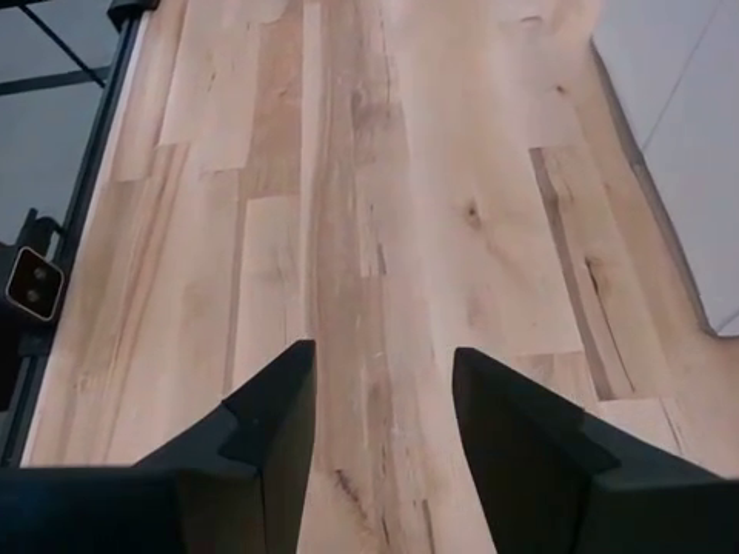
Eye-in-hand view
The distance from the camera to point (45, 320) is 341 millimeters.
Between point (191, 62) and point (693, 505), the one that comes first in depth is point (693, 505).
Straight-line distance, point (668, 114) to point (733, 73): 66 millimeters.
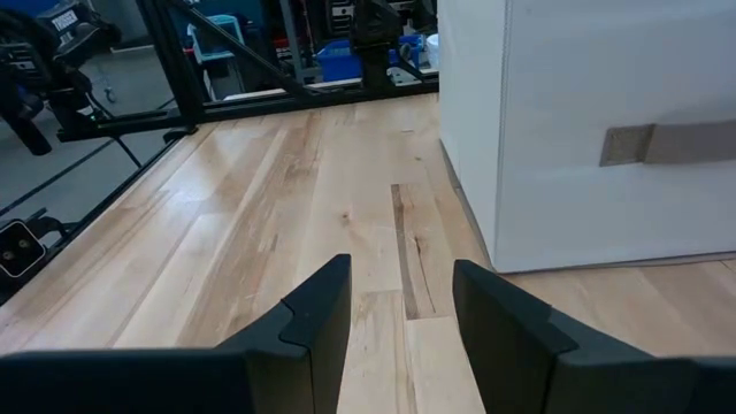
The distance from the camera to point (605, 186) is 246 millimeters.
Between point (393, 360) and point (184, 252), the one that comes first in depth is point (393, 360).
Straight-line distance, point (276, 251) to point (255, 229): 52 millimeters.
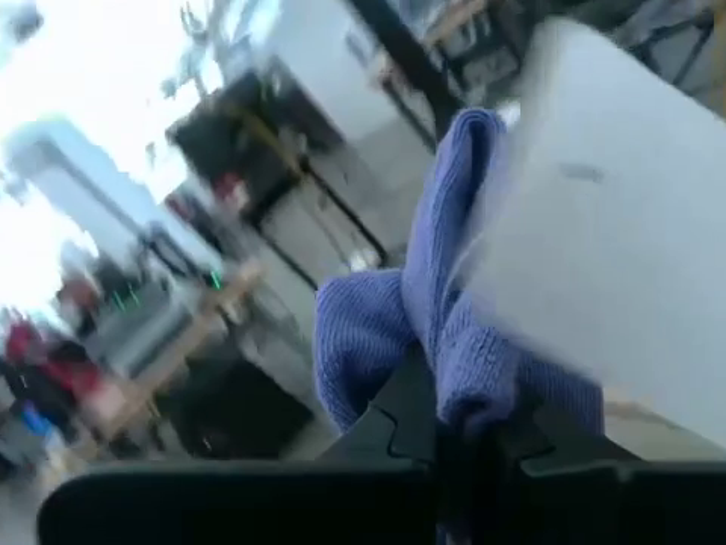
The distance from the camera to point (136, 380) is 2224 millimeters.
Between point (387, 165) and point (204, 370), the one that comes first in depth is point (204, 370).
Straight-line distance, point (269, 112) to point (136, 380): 1393 millimeters.
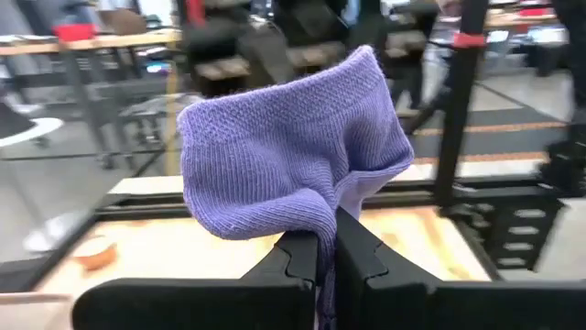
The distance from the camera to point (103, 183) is 2229 millimeters.
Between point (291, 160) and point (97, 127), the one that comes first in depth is point (291, 160).
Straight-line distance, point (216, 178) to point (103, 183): 2581 millimeters.
